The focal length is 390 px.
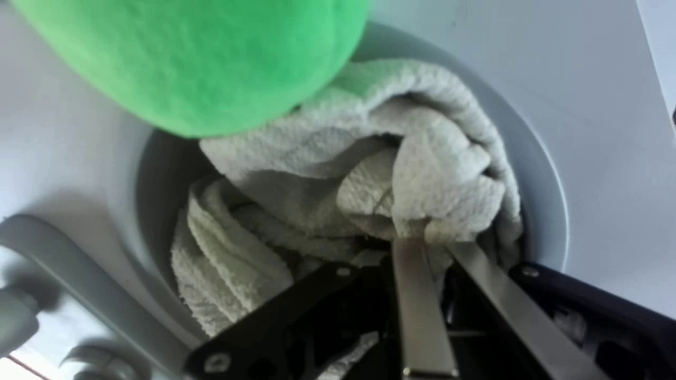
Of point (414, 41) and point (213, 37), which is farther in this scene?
point (414, 41)

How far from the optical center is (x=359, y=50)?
0.334 feet

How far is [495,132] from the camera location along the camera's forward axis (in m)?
0.104

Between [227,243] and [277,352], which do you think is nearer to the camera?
[277,352]

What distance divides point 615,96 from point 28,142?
0.185 metres

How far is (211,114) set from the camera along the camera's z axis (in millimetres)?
65

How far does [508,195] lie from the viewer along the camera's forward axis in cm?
11.3

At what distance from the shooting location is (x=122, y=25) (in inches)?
2.19

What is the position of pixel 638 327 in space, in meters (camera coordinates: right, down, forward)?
(0.074, 0.034, 0.096)

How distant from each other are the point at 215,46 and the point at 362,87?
1.62 inches

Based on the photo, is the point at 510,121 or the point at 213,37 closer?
the point at 213,37

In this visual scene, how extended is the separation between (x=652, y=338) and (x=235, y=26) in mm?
114

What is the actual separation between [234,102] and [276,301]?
5.8 centimetres

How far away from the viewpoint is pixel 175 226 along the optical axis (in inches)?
5.76

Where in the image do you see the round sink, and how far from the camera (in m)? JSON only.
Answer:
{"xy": [544, 200], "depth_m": 0.116}

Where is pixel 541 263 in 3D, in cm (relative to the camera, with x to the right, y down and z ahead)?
(6.6, 2.3, 12.7)

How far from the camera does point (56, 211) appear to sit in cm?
15.4

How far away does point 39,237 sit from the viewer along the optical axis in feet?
0.504

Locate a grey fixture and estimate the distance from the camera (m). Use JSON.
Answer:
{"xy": [79, 274], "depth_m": 0.157}

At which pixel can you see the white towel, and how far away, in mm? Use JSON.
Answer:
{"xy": [365, 190], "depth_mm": 113}
